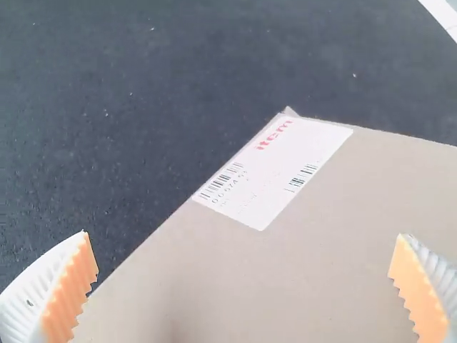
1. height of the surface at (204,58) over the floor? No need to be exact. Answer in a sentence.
Its height is 0 mm.
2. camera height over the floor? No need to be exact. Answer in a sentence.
The camera is at 255 mm.
